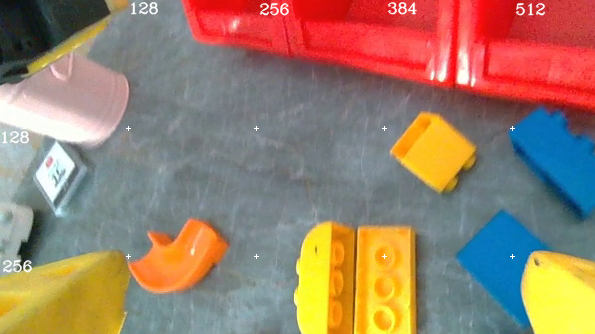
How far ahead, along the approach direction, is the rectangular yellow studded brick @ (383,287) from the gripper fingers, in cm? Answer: 8.4
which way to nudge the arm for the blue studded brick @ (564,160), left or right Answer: right
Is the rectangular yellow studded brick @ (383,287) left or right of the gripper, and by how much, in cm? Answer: right by 3.1
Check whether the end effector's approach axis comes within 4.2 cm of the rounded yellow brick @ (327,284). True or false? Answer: false
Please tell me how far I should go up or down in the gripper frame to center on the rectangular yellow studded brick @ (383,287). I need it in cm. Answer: down by 10.2
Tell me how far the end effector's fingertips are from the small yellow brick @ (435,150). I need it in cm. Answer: 13.4
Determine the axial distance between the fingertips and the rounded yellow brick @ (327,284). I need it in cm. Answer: 8.1
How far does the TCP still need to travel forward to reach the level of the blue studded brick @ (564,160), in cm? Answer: 8.1
